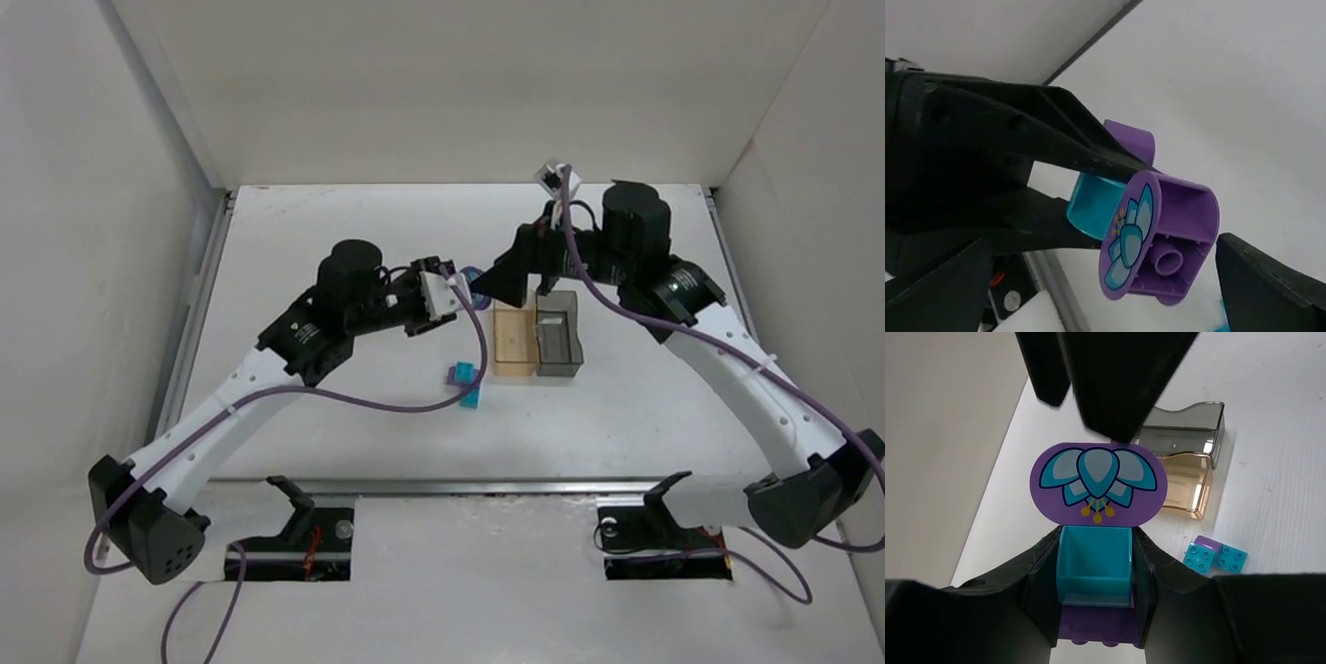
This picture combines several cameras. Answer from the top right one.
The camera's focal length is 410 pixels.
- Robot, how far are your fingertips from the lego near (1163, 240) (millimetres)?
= 38
